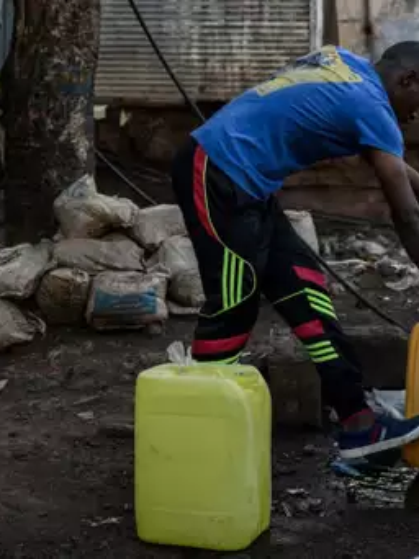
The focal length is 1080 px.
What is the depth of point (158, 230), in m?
6.504
